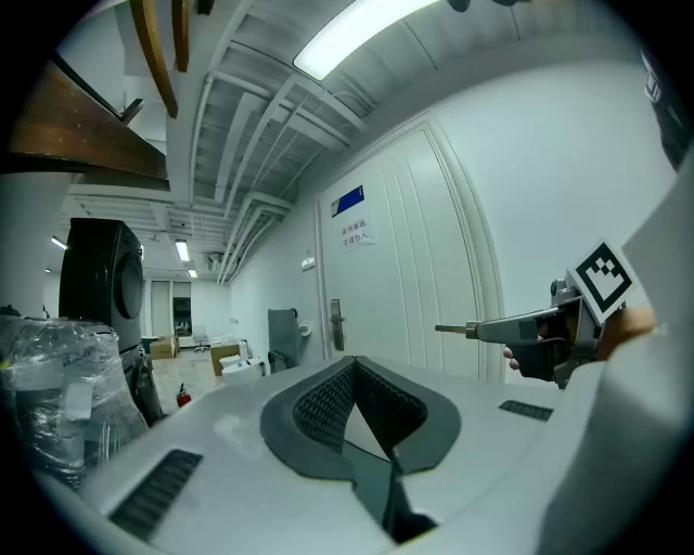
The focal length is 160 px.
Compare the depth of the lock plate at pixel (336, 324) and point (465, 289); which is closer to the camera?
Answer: Point (465, 289)
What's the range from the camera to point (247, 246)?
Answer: Roughly 100.9 inches
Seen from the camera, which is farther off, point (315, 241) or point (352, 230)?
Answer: Point (315, 241)
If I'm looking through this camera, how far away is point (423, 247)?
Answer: Roughly 27.9 inches
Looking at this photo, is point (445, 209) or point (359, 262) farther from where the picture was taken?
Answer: Point (359, 262)
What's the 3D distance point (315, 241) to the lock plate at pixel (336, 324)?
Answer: Roughly 28.1 inches
